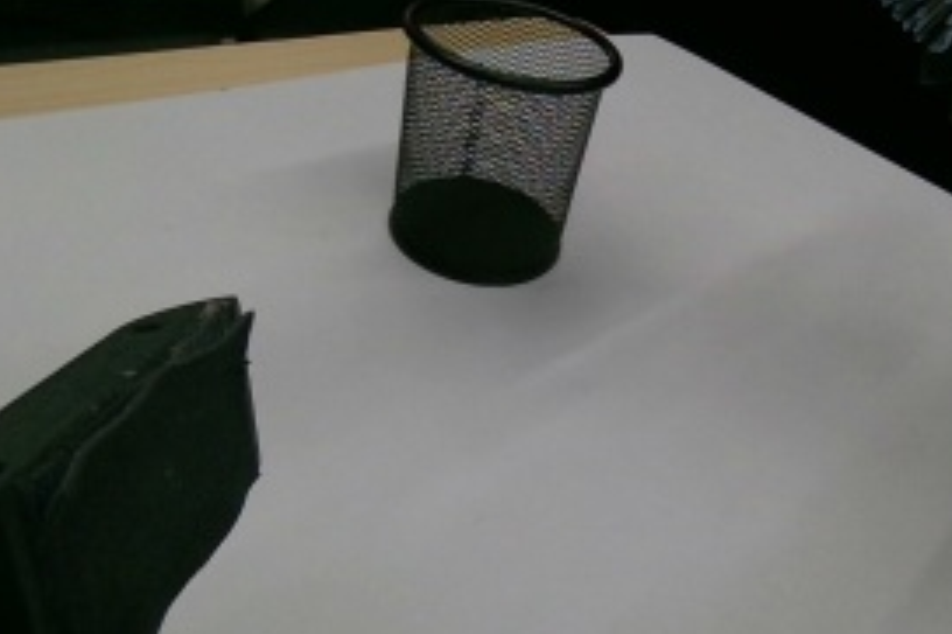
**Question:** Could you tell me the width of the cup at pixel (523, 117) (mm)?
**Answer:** about 76mm

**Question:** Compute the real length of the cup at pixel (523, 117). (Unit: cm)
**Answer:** about 12.6cm

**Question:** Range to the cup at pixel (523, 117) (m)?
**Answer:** about 0.290m

